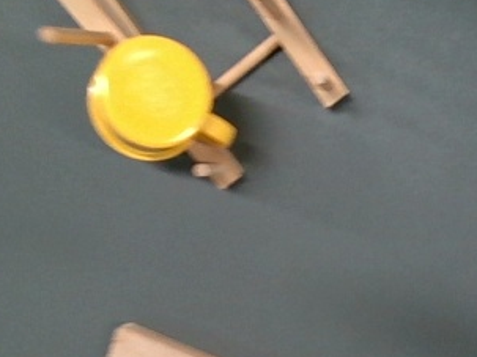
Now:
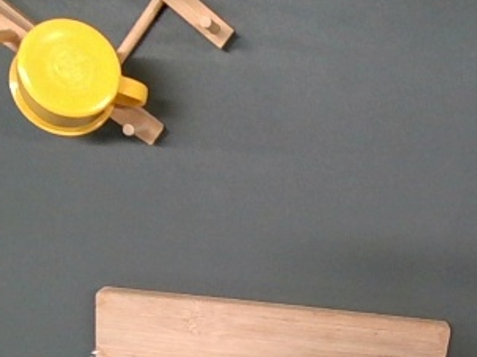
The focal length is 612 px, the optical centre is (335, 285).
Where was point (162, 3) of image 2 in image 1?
[278, 45]
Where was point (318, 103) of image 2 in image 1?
[418, 193]
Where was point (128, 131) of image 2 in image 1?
[201, 171]
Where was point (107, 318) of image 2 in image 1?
out of view
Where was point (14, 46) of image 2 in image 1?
[107, 52]
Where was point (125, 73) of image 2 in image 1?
[214, 109]
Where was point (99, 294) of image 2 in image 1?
[122, 330]
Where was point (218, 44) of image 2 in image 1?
[326, 103]
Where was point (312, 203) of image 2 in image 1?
[379, 300]
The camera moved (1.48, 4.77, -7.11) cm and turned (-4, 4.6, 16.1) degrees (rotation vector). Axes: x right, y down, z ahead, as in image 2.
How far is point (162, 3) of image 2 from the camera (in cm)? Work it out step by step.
Same point in image 1: (278, 45)
Lens distortion: small
With the camera's turn undone = (278, 45) rotated by (4, -4.6, -16.1) degrees = (152, 24)
Parallax in y = 24 - 3 = 21 px
Pixels from centre = 24 - 285 = -261 px
Depth = (focal length * move down - pixels from centre * move ahead) / parallax = (612 * 4.77 - (-261) * (-7.11)) / 21 = (2919.24 - 1855.71) / 21 = 1063.53 / 21 = 50.6 cm
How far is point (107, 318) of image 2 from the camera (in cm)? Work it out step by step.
Same point in image 1: out of view, so can't triangulate
Estimated depth: about 56.6 cm
